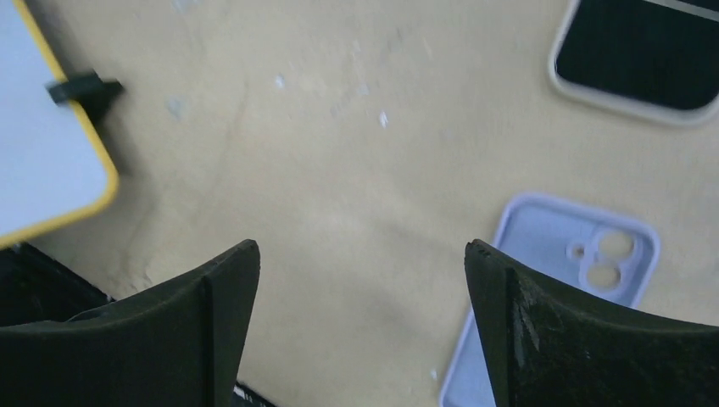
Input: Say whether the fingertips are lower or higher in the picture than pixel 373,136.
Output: In the picture, the fingertips appear lower than pixel 373,136.
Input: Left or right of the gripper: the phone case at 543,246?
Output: From what I can see, right.
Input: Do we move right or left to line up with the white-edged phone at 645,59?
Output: Looks like right.
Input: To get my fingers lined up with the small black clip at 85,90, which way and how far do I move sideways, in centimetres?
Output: Best guess: 18.6 cm to the left.
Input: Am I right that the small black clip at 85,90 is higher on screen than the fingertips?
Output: Yes.
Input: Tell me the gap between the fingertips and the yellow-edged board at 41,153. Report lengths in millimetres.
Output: The yellow-edged board at 41,153 is 231 mm away.
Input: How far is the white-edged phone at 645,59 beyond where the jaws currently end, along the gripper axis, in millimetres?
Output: Estimated 74 mm.
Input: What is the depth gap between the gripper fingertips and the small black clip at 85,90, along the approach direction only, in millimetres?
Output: 132 mm more.
